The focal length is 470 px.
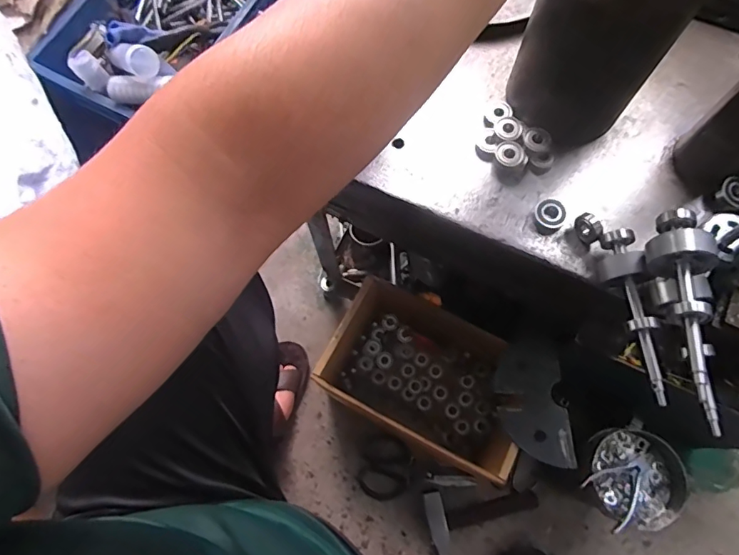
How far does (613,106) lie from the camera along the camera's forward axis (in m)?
0.499

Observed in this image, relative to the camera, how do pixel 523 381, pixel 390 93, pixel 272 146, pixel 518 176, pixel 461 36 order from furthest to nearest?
pixel 523 381 → pixel 518 176 → pixel 461 36 → pixel 390 93 → pixel 272 146

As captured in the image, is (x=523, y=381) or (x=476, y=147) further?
(x=523, y=381)

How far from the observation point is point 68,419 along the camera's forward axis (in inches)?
7.42

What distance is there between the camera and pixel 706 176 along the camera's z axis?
1.633ft

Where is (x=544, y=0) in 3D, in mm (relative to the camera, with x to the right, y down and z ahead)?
(162, -257, 440)

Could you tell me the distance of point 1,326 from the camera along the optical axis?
6.79 inches

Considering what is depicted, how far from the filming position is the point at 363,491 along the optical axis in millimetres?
840

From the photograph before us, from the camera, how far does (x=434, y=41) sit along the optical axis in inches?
9.59

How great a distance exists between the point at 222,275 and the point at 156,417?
0.890 ft

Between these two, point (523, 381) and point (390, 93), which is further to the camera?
point (523, 381)

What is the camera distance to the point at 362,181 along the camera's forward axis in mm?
529

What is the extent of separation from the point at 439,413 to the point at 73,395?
2.396 ft

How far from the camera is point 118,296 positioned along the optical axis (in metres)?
0.193

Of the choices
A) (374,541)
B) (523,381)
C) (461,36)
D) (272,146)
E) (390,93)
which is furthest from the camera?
(374,541)

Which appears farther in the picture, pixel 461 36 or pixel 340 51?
pixel 461 36

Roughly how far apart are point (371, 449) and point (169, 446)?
1.573 feet

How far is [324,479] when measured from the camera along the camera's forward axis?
2.789 feet

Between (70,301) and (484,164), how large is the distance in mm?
448

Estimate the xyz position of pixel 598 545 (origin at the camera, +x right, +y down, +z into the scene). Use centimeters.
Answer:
(39.1, 45.8, 80.0)

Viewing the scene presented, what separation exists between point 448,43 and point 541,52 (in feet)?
0.884

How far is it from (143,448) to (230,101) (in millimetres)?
353

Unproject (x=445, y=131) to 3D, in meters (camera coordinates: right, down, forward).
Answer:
(0.088, -0.170, 0.551)
